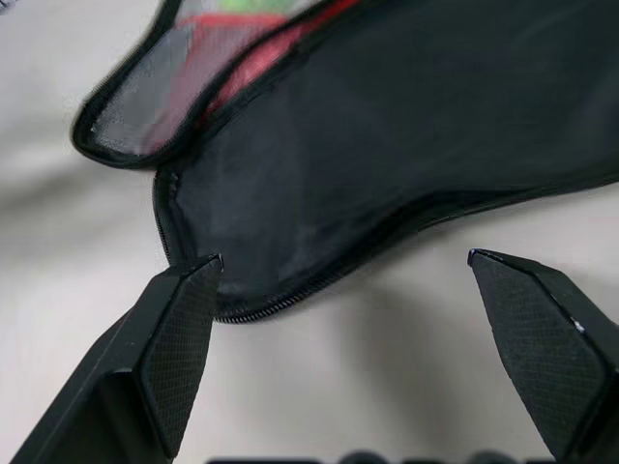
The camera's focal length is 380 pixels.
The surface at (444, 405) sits 10.4 cm from the camera.
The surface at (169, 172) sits 20.2 cm from the camera.
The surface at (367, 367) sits 11.9 cm from the camera.
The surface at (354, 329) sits 12.7 cm from the camera.
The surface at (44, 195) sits 22.9 cm from the camera.
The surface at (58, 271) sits 19.4 cm from the camera.
